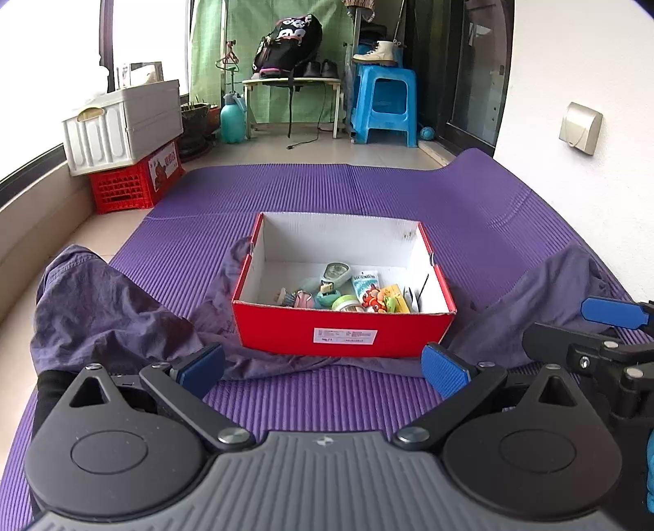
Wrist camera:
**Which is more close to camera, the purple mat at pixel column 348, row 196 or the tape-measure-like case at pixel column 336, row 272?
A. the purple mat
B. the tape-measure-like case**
B

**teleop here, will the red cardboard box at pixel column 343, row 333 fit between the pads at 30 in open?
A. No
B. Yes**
B

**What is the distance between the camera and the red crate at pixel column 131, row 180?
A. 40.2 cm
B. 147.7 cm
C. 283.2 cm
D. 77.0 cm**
D

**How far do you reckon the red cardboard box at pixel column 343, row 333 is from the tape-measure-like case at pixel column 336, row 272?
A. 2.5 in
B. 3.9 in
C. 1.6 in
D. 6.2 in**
D

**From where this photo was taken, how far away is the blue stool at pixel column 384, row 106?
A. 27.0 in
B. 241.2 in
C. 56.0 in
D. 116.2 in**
C

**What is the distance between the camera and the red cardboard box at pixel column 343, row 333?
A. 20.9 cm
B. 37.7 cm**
B

